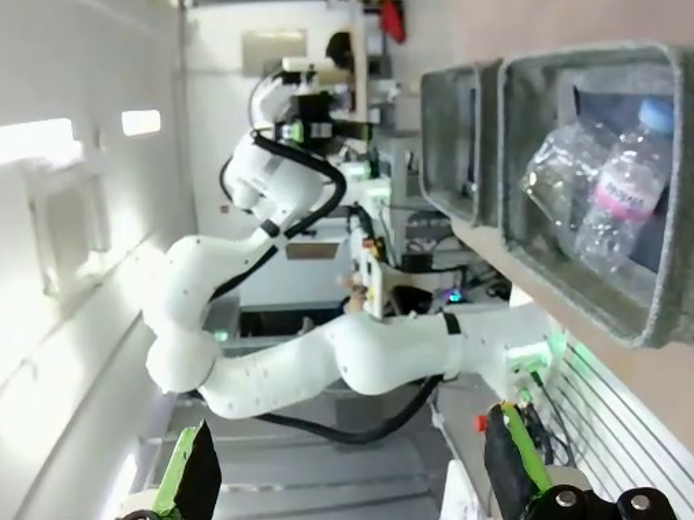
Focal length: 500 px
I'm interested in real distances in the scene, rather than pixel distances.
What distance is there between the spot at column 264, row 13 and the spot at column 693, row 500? ~19.7 ft.
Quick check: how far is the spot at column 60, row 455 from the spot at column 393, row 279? ~6.8 ft.
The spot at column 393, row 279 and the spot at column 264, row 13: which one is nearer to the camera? The spot at column 393, row 279.
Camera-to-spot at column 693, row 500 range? ~1.5 ft.
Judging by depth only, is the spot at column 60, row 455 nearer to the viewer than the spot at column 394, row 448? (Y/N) Y.
